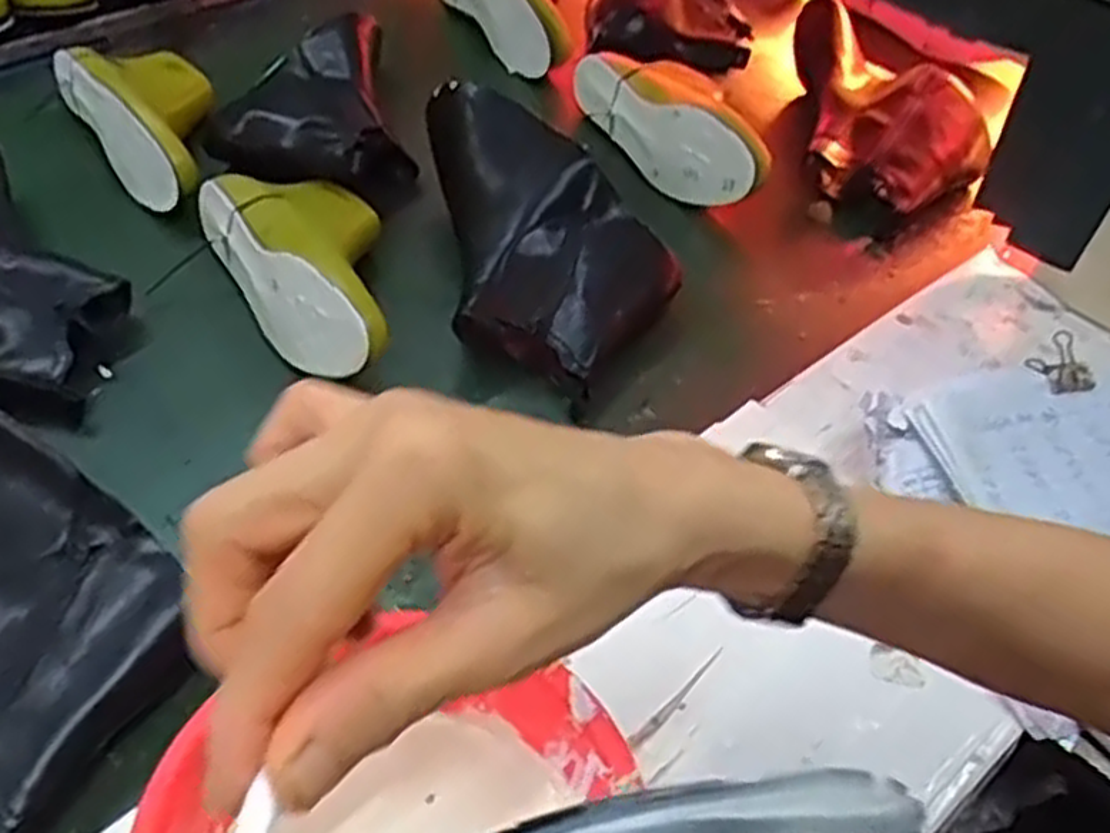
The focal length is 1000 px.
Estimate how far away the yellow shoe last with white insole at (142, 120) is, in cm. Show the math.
Opposite edges: (156, 51), (156, 212)
Physical size ≈ 13.6 cm
Apparent size = 212 − 51 = 161 px
Distance from the camera = focal length × physical size ÷ apparent size = 1000 × 13.6 ÷ 161 = 84.5 cm
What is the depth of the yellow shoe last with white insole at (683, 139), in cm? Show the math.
Opposite edges: (592, 53), (735, 203)
Physical size ≈ 18.2 cm
Apparent size = √((735 − 592)² + (203 − 53)²) = 207 px
Distance from the camera = focal length × physical size ÷ apparent size = 1000 × 18.2 ÷ 207 = 87.9 cm
